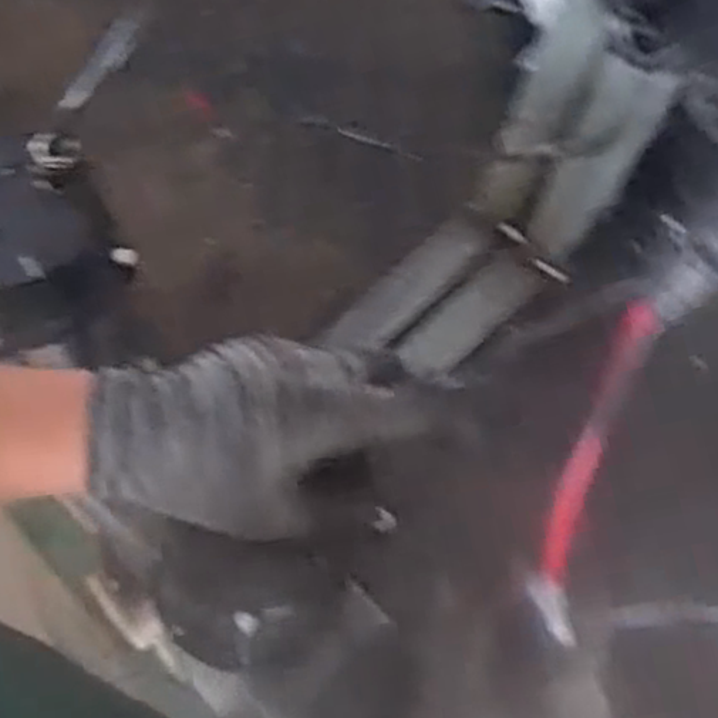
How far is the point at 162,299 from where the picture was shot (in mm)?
894

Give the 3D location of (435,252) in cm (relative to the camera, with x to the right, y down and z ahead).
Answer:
(6.6, -9.2, 93.9)

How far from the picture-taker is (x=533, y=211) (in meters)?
0.910

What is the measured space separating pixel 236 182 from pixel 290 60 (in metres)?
0.128

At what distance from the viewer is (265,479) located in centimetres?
50.3

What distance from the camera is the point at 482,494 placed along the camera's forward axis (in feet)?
2.851

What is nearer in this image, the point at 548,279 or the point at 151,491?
the point at 151,491

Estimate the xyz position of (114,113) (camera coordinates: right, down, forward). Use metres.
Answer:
(-0.220, -0.222, 0.964)

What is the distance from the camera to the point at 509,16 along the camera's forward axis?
1047 mm

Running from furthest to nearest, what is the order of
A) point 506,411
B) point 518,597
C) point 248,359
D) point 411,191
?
point 411,191
point 506,411
point 248,359
point 518,597

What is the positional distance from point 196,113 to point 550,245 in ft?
1.099

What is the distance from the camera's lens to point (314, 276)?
3.013 ft

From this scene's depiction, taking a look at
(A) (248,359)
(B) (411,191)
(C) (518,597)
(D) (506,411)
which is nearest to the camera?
(C) (518,597)

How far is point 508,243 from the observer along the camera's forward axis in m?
0.951

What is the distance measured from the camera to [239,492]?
1.648 ft

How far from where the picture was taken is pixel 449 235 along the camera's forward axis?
0.946 metres

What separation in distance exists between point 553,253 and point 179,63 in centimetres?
38.2

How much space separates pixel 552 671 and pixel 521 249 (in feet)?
1.795

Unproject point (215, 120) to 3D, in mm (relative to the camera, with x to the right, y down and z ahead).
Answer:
(-129, -215, 970)

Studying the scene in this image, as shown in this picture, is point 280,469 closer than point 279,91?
Yes

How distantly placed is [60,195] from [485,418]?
390 millimetres

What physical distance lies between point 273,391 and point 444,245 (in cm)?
45.8

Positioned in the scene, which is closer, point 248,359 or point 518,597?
point 518,597
